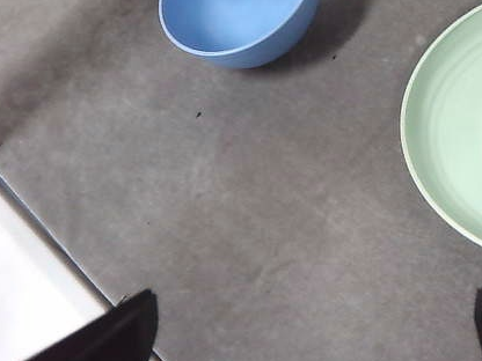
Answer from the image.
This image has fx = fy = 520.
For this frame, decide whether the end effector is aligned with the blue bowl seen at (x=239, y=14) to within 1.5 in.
No.
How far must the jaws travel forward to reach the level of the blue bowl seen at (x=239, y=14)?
Approximately 37.6 cm.
